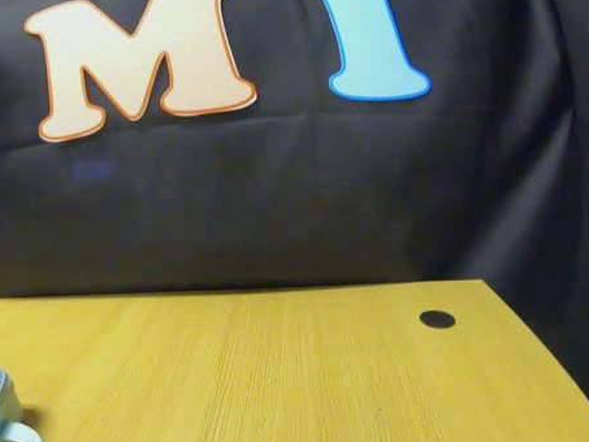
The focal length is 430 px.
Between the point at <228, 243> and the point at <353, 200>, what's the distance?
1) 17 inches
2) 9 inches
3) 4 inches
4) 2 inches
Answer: 2) 9 inches
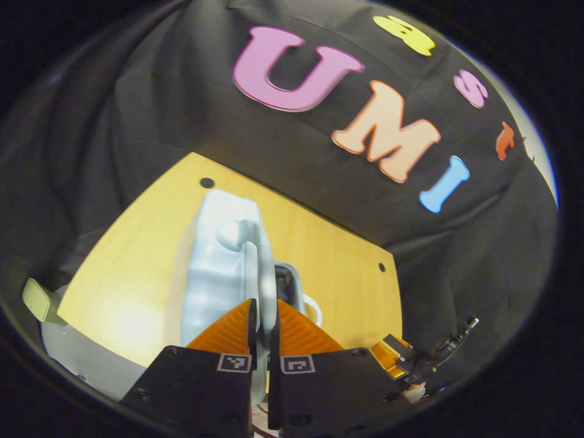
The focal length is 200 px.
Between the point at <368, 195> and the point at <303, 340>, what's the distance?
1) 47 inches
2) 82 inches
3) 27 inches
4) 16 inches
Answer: 3) 27 inches
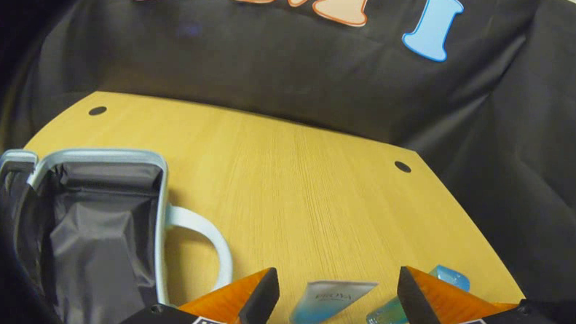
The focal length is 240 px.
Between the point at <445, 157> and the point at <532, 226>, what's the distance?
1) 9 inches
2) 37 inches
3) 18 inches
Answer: 3) 18 inches
